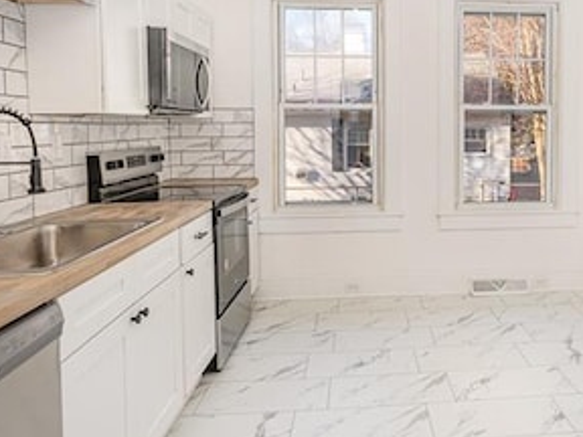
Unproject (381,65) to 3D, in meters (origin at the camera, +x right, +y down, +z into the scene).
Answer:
(0.69, -1.16, 3.84)

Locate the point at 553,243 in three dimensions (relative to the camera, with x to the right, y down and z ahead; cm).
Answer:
(205, 21, 387)

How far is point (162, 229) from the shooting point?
7.49 ft

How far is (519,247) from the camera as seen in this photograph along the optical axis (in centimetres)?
392

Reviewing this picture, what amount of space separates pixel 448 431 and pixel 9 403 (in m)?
1.64

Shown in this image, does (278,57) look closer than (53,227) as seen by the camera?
No

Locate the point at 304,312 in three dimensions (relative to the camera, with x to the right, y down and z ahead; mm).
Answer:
(136, 626, 3875)

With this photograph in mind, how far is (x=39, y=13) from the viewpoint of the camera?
2425 millimetres

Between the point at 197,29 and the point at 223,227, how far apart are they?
4.69 feet

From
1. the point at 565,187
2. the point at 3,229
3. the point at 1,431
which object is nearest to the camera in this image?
the point at 1,431

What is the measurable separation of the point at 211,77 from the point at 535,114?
8.20 feet

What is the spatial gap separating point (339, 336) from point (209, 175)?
156 cm

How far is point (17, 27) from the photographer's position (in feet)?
7.93

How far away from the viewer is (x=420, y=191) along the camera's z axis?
3.95 metres

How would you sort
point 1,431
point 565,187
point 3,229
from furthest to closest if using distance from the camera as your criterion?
point 565,187, point 3,229, point 1,431

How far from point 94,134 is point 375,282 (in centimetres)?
217

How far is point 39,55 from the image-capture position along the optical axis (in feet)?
8.09

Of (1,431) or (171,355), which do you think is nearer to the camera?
(1,431)

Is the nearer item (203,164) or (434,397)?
(434,397)

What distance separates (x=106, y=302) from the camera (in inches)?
72.4

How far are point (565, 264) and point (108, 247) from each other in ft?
11.0

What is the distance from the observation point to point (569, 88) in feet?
12.0

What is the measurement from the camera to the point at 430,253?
4013 mm
